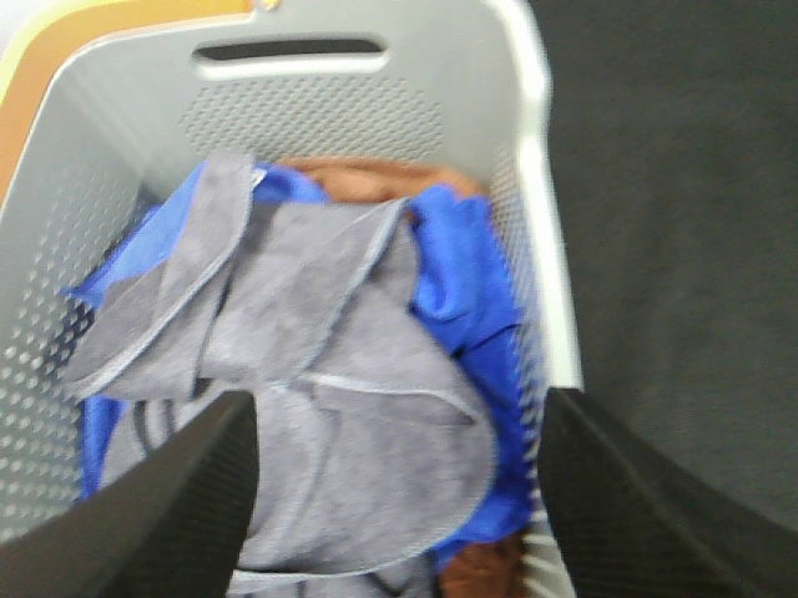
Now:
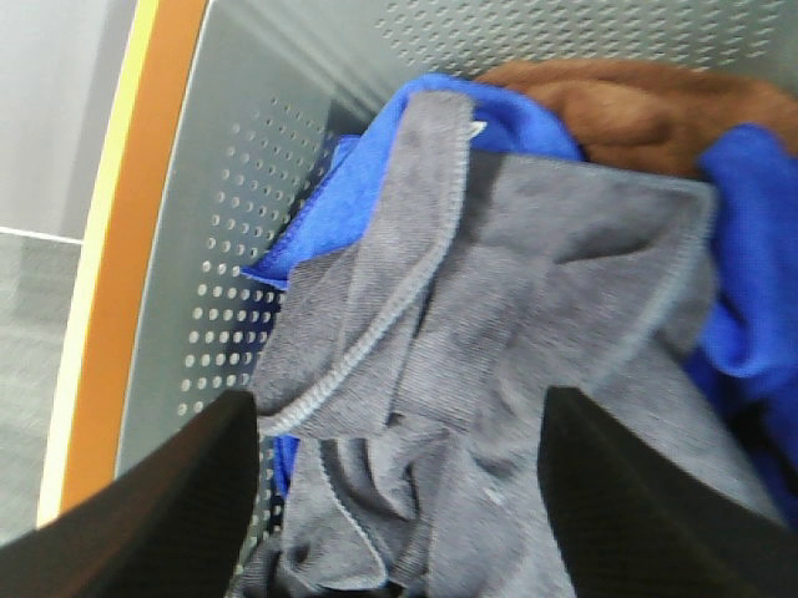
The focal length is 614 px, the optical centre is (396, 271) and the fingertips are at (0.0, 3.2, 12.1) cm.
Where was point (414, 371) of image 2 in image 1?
[216, 339]
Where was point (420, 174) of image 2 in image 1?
[217, 203]
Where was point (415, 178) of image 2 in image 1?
[214, 206]
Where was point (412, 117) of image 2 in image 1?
[210, 166]
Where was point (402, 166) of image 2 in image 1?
[203, 200]
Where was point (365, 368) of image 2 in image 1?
[174, 337]
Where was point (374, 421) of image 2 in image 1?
[183, 379]
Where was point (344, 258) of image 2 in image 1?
[156, 267]
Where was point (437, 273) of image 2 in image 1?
[233, 271]
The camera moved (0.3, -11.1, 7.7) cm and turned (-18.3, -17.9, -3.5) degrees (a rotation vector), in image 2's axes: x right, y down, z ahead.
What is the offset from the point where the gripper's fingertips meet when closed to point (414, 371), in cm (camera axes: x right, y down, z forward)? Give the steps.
In image 1: (216, 339)
Lens distortion: small
Without the rotation = (216, 339) rotated by (18.3, 17.9, 3.5) degrees = (415, 135)
Disparity in y = 135 - 371 = -236 px
Pixels from centre = 135 - 271 = -136 px
Depth = (focal length * move down - pixels from centre * move ahead) / disparity = (614 * (-11.1) - (-136) * 7.7) / (-236) = (-6815.4 - (-1047.2)) / (-236) = -5768.2 / (-236) = 24.4 cm
Right of the camera = (x - centre x) * depth / focal length = (414 - 396) * 24.4 / 614 = 0.7 cm
Down from the camera = (y - centre y) * depth / focal length = (371 - 271) * 24.4 / 614 = 4.0 cm
From the fingertips = (right, down, depth) - fingertips = (0.7, 4.0, 24.4) - (0.0, 3.2, 12.1) = (0.7, 0.8, 12.3) cm
Between the fingers? no
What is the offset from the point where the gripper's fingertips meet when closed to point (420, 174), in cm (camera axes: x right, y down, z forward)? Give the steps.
In image 1: (217, 203)
Lens distortion: small
Without the rotation = (217, 203) rotated by (18.3, 17.9, 3.5) degrees = (419, -10)
Disparity in y = -10 - 174 = -184 px
Pixels from centre = -10 - 271 = -281 px
Depth = (focal length * move down - pixels from centre * move ahead) / disparity = (614 * (-11.1) - (-281) * 7.7) / (-184) = (-6815.4 - (-2163.7)) / (-184) = -4651.7 / (-184) = 25.3 cm
Right of the camera = (x - centre x) * depth / focal length = (420 - 396) * 25.3 / 614 = 1.0 cm
Down from the camera = (y - centre y) * depth / focal length = (174 - 271) * 25.3 / 614 = -4.0 cm
From the fingertips = (right, down, depth) - fingertips = (1.0, -4.0, 25.3) - (0.0, 3.2, 12.1) = (1.0, -7.2, 13.2) cm
Between the fingers? no
